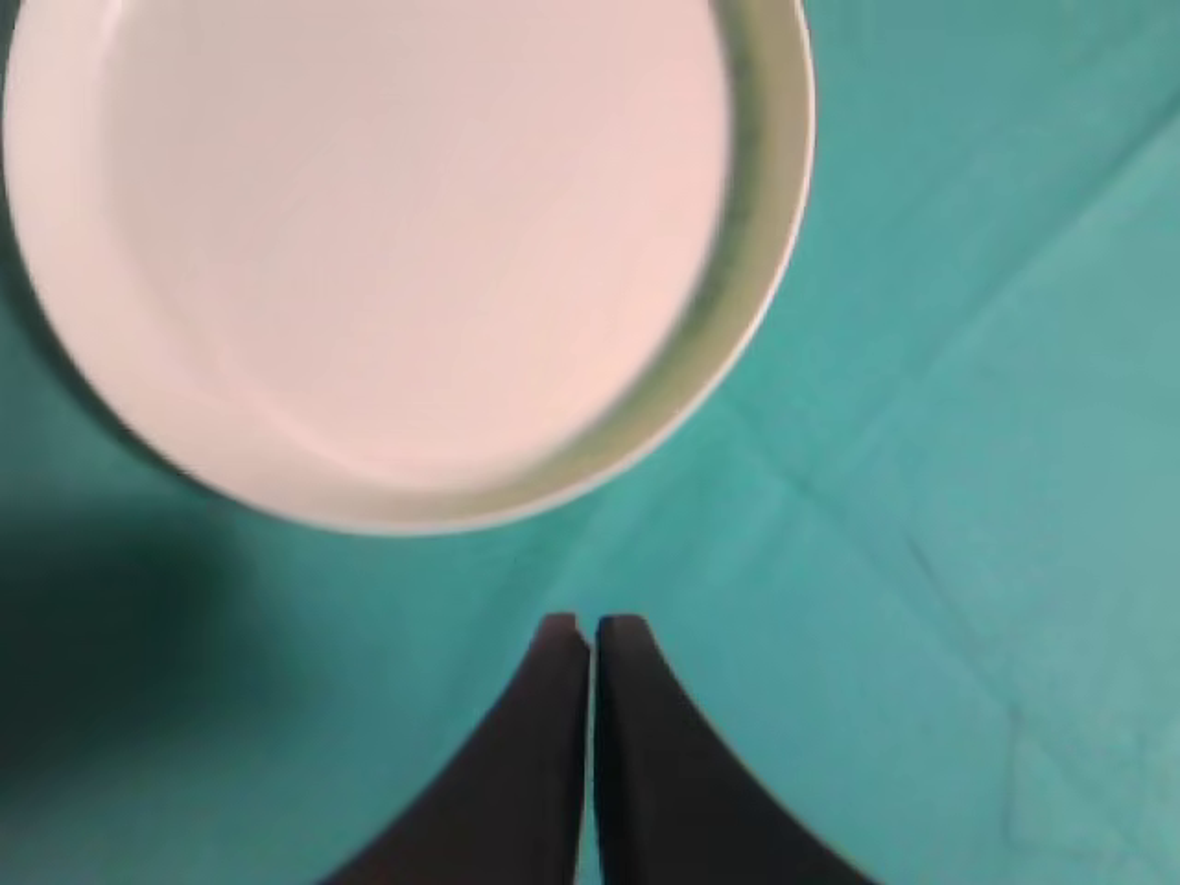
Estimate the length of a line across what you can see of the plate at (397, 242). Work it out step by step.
Real size ≈ 18.2 cm
Edge pixels: (26, 266), (784, 266)
Size in pixels = 784 - 26 = 758 px
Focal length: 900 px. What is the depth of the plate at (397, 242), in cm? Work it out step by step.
Depth = focal length * real size / size in pixels = 900 * 18.2 / 758 = 21.6 cm
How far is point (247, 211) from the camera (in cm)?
23.1
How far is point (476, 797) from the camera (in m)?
0.074
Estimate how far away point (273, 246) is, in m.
0.231
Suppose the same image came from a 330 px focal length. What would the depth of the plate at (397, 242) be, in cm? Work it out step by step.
Depth = focal length * real size / size in pixels = 330 * 18.2 / 758 = 7.9 cm
